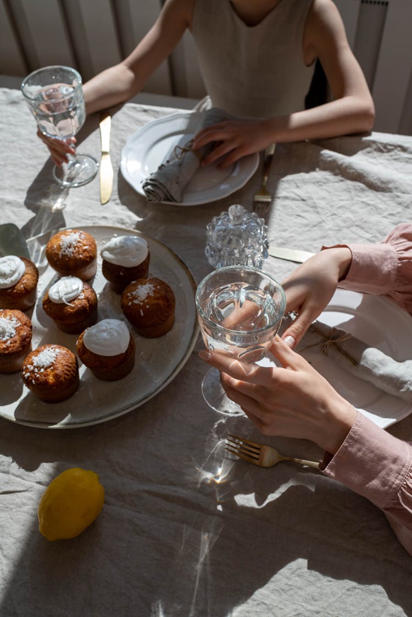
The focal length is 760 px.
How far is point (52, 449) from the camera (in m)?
0.98
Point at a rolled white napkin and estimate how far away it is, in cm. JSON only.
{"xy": [180, 165], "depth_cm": 124.9}
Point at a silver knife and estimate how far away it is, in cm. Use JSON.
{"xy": [105, 160], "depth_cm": 133.5}
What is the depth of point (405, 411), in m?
0.96
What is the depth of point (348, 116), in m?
1.32
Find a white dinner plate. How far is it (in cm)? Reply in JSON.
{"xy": [163, 147], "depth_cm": 134.9}
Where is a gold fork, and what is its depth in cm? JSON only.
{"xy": [261, 453], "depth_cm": 95.4}
